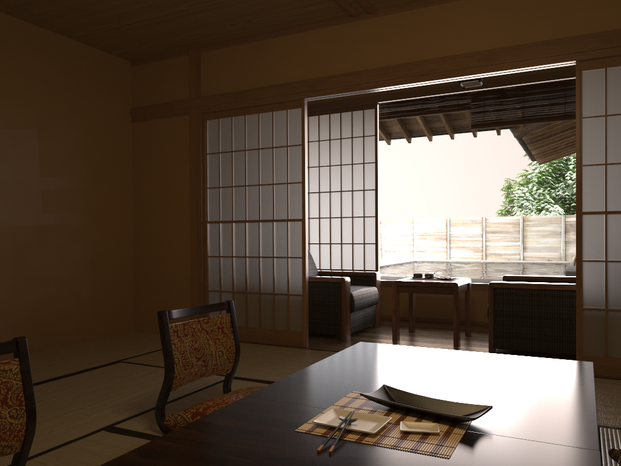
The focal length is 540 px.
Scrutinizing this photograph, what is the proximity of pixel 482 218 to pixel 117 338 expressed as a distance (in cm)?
839

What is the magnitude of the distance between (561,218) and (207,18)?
8600mm

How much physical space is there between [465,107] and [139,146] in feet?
10.4

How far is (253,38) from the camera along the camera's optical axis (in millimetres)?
4369

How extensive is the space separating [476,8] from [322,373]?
9.18ft

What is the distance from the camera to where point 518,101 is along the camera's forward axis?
16.7 feet

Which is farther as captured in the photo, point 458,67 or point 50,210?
point 50,210

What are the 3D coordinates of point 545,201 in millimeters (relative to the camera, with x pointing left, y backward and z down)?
(-6291, -14395, -1124)

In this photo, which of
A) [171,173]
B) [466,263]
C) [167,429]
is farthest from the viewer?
[466,263]

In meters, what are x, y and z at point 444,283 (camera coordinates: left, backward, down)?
(-1.06, -4.25, 0.32)

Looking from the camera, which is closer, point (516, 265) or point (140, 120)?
point (140, 120)

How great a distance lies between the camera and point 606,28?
324cm

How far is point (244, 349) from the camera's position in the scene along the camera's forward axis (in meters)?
4.17

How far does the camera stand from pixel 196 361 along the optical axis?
249 cm

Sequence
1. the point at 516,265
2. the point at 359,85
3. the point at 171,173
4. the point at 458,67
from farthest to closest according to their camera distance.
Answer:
the point at 516,265 > the point at 171,173 > the point at 359,85 > the point at 458,67

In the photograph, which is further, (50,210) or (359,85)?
(50,210)

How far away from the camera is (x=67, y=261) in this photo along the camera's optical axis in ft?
14.3

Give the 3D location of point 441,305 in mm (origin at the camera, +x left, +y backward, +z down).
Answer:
(-1316, -5389, 619)

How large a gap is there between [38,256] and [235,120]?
15.4 ft

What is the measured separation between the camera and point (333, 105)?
5883 mm

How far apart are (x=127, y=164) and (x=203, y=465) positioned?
4204mm

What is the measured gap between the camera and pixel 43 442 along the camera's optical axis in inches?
89.6

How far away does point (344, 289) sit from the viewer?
442 cm
